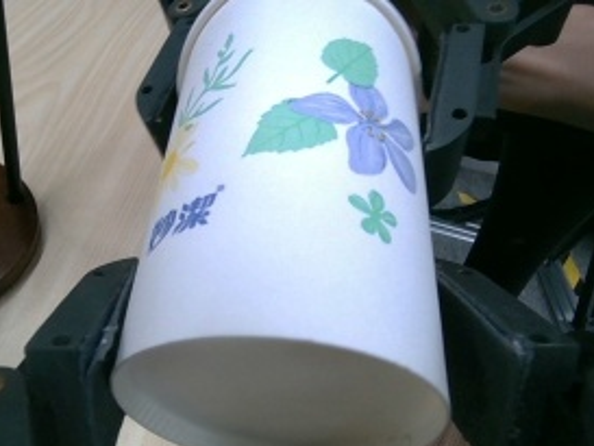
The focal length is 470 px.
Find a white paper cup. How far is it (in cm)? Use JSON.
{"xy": [279, 370], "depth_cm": 5.9}
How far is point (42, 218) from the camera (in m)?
0.24
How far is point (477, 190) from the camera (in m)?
1.52
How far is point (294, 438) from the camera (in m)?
0.08
